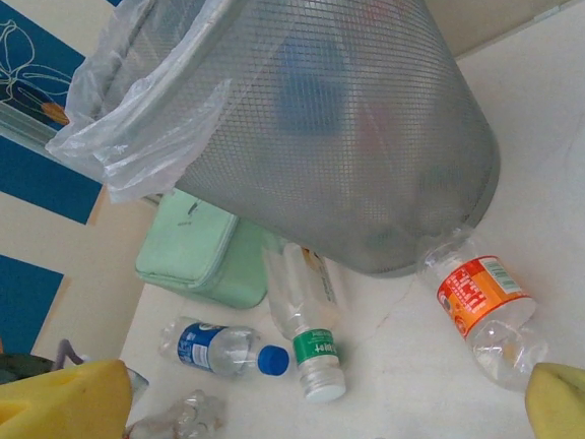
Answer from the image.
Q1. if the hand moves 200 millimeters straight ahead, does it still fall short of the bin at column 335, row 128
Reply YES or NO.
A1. NO

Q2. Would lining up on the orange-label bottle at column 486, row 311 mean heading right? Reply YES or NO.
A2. YES

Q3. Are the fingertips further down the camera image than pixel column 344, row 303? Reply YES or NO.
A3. YES

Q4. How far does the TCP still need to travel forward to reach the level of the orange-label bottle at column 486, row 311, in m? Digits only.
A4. 0.148

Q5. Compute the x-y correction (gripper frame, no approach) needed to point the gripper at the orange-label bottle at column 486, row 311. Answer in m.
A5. right by 0.107; down by 0.091

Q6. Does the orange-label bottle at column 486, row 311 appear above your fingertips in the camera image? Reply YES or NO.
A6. YES

